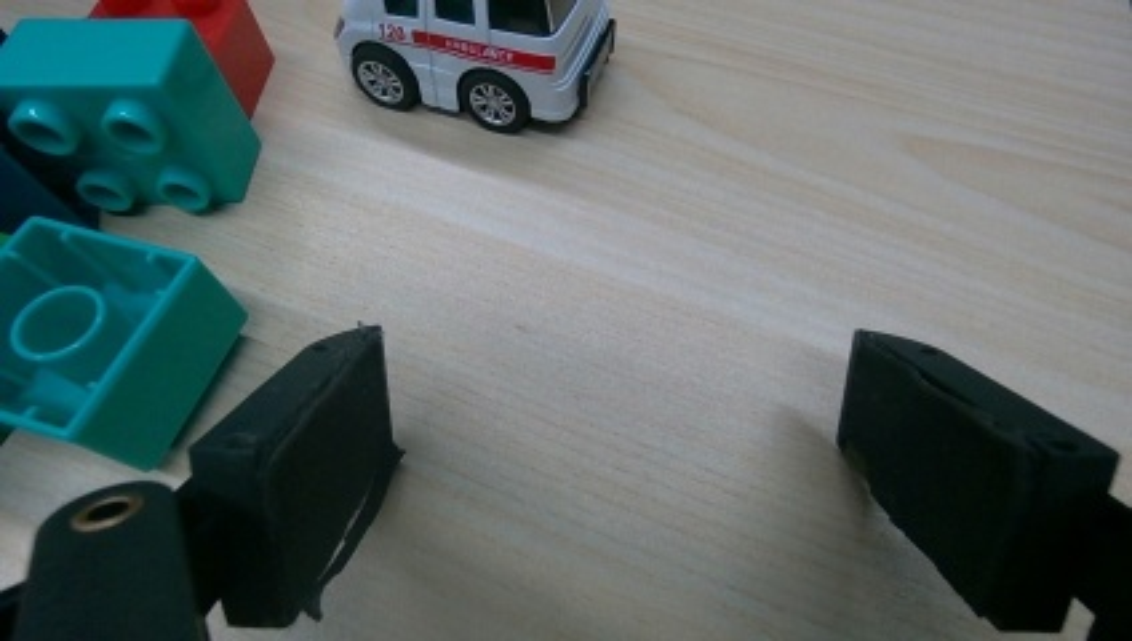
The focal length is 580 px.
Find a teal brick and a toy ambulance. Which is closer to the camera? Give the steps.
Teal brick: at (124, 319), depth: about 9.2 cm
Toy ambulance: at (492, 60), depth: about 12.5 cm
Depths: 9.2 < 12.5
Closer: teal brick
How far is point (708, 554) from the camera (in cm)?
9.4
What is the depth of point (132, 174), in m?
0.118
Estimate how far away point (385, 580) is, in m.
0.091
